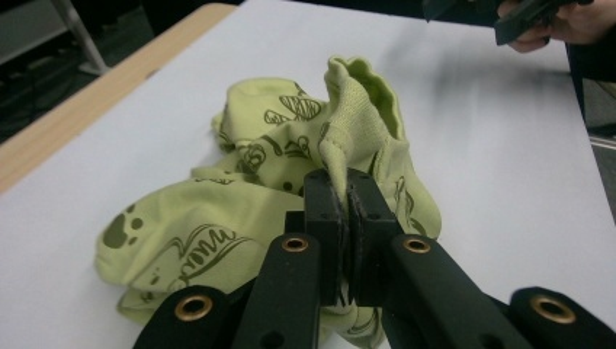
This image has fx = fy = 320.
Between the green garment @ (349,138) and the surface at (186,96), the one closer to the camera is the green garment @ (349,138).
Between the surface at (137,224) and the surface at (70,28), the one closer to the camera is the surface at (137,224).
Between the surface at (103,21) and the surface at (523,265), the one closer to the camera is the surface at (523,265).
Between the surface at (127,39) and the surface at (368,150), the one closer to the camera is the surface at (368,150).
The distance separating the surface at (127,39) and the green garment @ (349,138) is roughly 2.176 m.
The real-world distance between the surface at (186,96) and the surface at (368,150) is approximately 0.306 m.
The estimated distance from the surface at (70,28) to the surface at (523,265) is 1.911 m.
